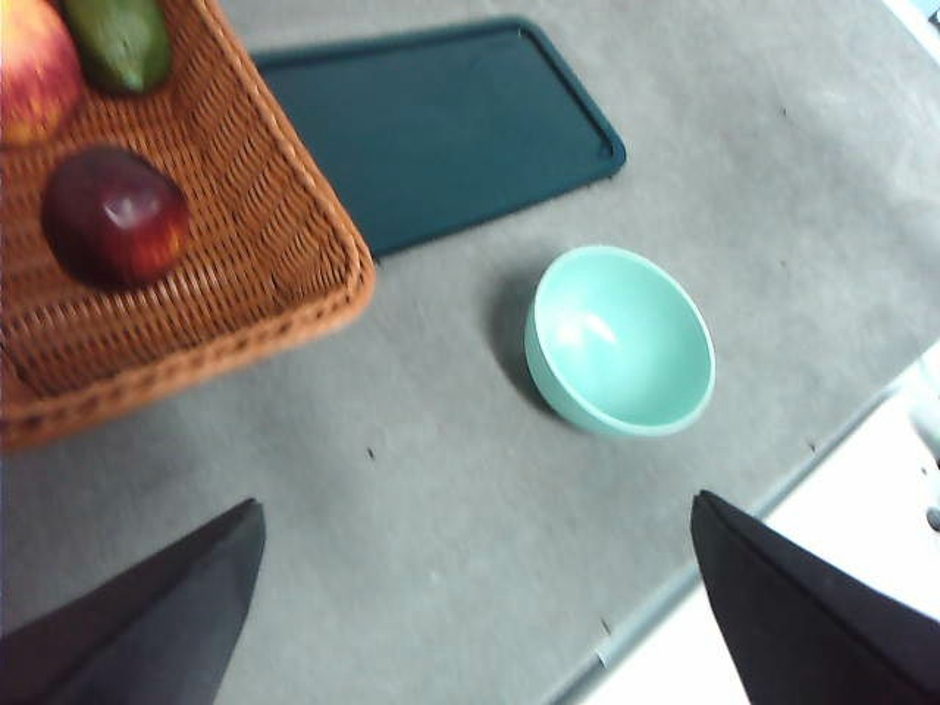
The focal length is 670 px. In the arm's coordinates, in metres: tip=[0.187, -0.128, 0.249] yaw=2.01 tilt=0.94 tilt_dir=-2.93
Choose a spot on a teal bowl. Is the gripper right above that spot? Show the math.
Teal bowl: at (620, 341)
Going straight down, the gripper lands at: (332, 665)
Gap right in the image ≈ 0.168 m
Gap up in the image ≈ 0.203 m
Image right, in the arm's axes = (cos(yaw), sin(yaw)) = (cos(2.01), sin(2.01)) = (-0.425, 0.905)
Image up, in the arm's axes = (-sin(yaw), cos(yaw)) = (-0.905, -0.425)
Move = gap right * image right + gap up * image up = 0.168 * (-0.425, 0.905) + 0.203 * (-0.905, -0.425) = (-0.255, 0.066) m
Goal = tip + move = (0.187, -0.128) + (-0.255, 0.066) = (-0.068, -0.062) m
Distance to move = sqrt((-0.255)^2 + 0.066^2) = 0.263 m
Lined up (within 0.02 m)? 0.263 >= 0.02, so no
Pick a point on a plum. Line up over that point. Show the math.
Plum: at (115, 215)
Going straight down, the gripper lands at: (332, 665)
Gap right in the image ≈ -0.124 m
Gap up in the image ≈ 0.167 m
Image right, in the arm's axes = (cos(yaw), sin(yaw)) = (cos(2.01), sin(2.01)) = (-0.425, 0.905)
Image up, in the arm's axes = (-sin(yaw), cos(yaw)) = (-0.905, -0.425)
Move = gap right * image right + gap up * image up = -0.124 * (-0.425, 0.905) + 0.167 * (-0.905, -0.425) = (-0.098, -0.183) m
Goal = tip + move = (0.187, -0.128) + (-0.098, -0.183) = (0.089, -0.311) m
Distance to move = sqrt((-0.098)^2 + (-0.183)^2) = 0.208 m
Lined up already (within 0.02 m)? 0.208 >= 0.02, so no
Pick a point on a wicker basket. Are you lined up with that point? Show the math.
Wicker basket: at (234, 250)
Going straight down, the gripper lands at: (332, 665)
Gap right in the image ≈ -0.081 m
Gap up in the image ≈ 0.206 m
Image right, in the arm's axes = (cos(yaw), sin(yaw)) = (cos(2.01), sin(2.01)) = (-0.425, 0.905)
Image up, in the arm's axes = (-sin(yaw), cos(yaw)) = (-0.905, -0.425)
Move = gap right * image right + gap up * image up = -0.081 * (-0.425, 0.905) + 0.206 * (-0.905, -0.425) = (-0.152, -0.161) m
Goal = tip + move = (0.187, -0.128) + (-0.152, -0.161) = (0.035, -0.289) m
Distance to move = sqrt((-0.152)^2 + (-0.161)^2) = 0.221 m
Lined up (within 0.02 m)? 0.221 >= 0.02, so no
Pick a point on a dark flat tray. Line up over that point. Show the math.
Dark flat tray: at (441, 124)
Going straight down, the gripper lands at: (332, 665)
Gap right in the image ≈ 0.034 m
Gap up in the image ≈ 0.354 m
Image right, in the arm's axes = (cos(yaw), sin(yaw)) = (cos(2.01), sin(2.01)) = (-0.425, 0.905)
Image up, in the arm's axes = (-sin(yaw), cos(yaw)) = (-0.905, -0.425)
Move = gap right * image right + gap up * image up = 0.034 * (-0.425, 0.905) + 0.354 * (-0.905, -0.425) = (-0.335, -0.120) m
Goal = tip + move = (0.187, -0.128) + (-0.335, -0.120) = (-0.148, -0.248) m
Distance to move = sqrt((-0.335)^2 + (-0.120)^2) = 0.356 m
Lined up already (within 0.02 m)? 0.356 >= 0.02, so no
